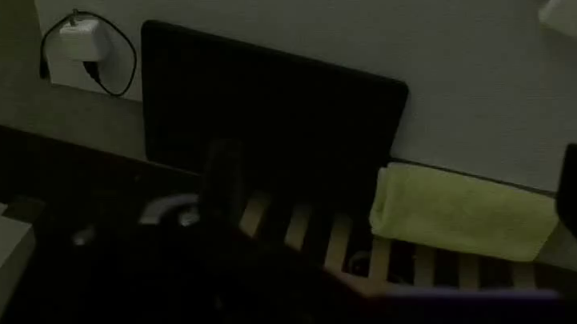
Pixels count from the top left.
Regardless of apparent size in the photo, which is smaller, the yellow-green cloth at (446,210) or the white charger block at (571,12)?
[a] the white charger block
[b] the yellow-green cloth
a

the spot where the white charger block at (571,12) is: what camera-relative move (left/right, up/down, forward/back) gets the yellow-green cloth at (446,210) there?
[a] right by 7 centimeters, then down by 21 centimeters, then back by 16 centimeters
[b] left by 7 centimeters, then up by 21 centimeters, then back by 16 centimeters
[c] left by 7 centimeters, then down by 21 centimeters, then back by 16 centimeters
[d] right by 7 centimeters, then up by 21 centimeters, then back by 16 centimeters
d

